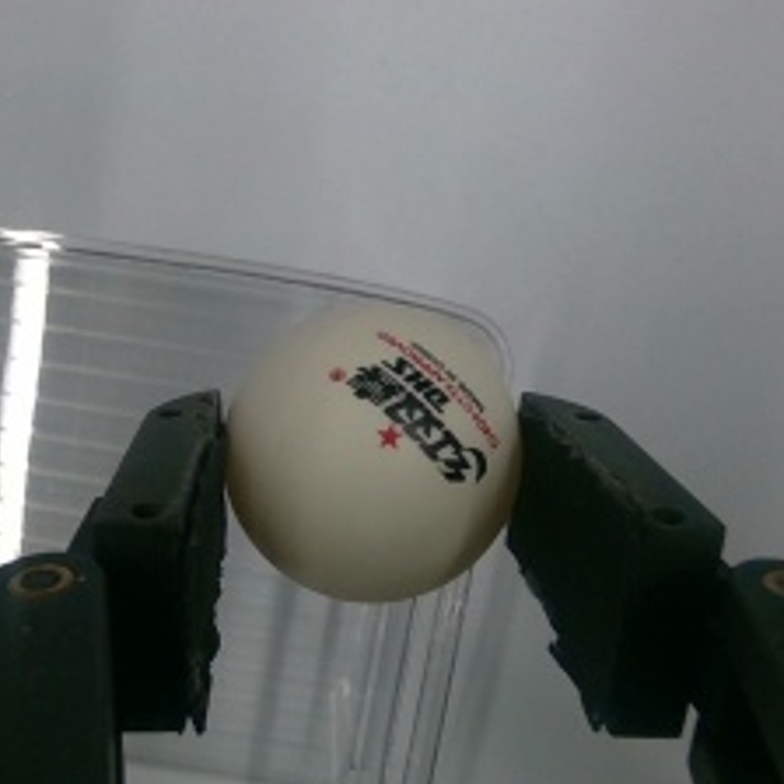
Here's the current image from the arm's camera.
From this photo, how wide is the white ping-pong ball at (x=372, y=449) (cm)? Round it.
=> 3 centimeters
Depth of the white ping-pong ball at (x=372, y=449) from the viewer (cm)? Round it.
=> 8 centimeters
